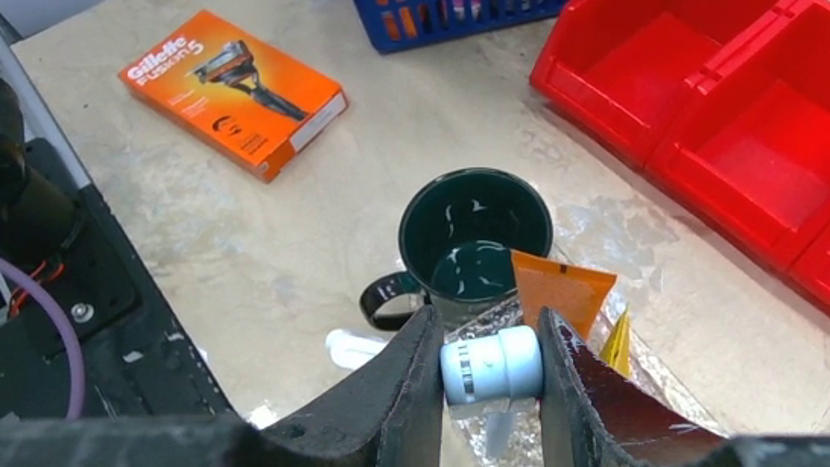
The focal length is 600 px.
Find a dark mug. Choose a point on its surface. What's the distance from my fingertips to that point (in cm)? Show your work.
Where the fingertips would meet: pixel (492, 321), depth ≈ 14.9 cm
Dark mug: pixel (461, 228), depth ≈ 40.3 cm
Forward = object depth - fingertip depth = 40.3 - 14.9 = 25.4 cm
Right of the fingertips ≈ -2.4 cm
Down from the fingertips ≈ -3.2 cm
Total distance = √(forward² + right² + down²) = √(25.4² + (-2.4)² + (-3.2)²) = 25.7 cm
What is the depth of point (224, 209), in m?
0.464
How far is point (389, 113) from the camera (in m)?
0.505
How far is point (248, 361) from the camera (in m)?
0.403
